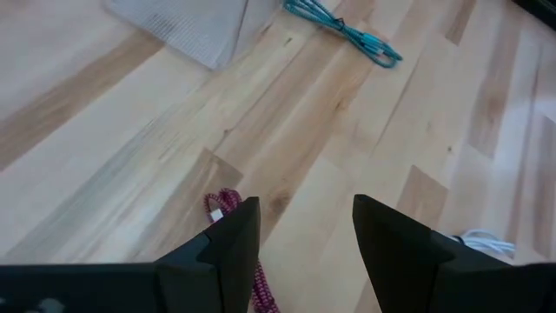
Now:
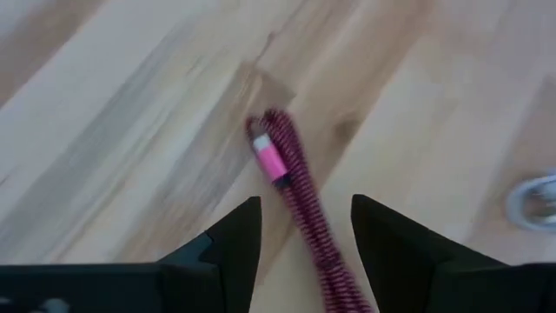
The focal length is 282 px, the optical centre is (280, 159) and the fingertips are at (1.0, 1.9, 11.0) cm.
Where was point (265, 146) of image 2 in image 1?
[219, 217]
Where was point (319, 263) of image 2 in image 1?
[257, 308]
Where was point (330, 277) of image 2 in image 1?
out of view
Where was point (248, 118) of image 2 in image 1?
[206, 194]
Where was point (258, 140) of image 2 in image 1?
[214, 212]
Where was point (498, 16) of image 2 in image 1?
[383, 125]
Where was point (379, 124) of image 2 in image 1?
[303, 200]
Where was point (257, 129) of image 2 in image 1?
[213, 203]
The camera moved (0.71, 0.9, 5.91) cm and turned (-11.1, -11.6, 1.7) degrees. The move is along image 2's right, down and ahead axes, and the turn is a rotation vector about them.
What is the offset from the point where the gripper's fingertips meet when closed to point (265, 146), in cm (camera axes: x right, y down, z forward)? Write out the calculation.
In image 1: (219, 217)
Lens distortion: small
Without the rotation = (219, 217) rotated by (11.1, 11.6, -1.7) degrees = (279, 162)
Parallax in y = 162 - 146 = 16 px
Pixels from centre = 162 - 159 = 3 px
Depth = (focal length · move down - pixels from centre · move ahead) / parallax = (282 · 0.9 - 3 · 5.91) / 16 = (253.8 - 17.73) / 16 = 236.07 / 16 = 14.8 cm
Right of the camera = (x - centre x) · depth / focal length = (265 - 280) · 14.8 / 282 = -0.8 cm
Down from the camera = (y - centre y) · depth / focal length = (146 - 159) · 14.8 / 282 = -0.7 cm
From the fingertips = (right, down, depth) - fingertips = (-0.8, -0.7, 14.8) - (1.0, 1.9, 11.0) = (-1.8, -2.6, 3.8) cm
Between the fingers? no
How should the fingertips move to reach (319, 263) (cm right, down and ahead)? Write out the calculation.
In image 1: (257, 308)
Lens distortion: small, but there's too little parallax to triangulate reliably
Depth ≈ 14.5 cm
Right of the camera = (x - centre x) · depth / focal length = (319 - 280) · 14.5 / 282 = 2.0 cm
Down from the camera = (y - centre y) · depth / focal length = (263 - 159) · 14.5 / 282 = 5.3 cm
From the fingertips = (right, down, depth) - fingertips = (2.0, 5.3, 14.5) - (1.0, 1.9, 11.0) = (1.0, 3.4, 3.5) cm
Between the fingers? no
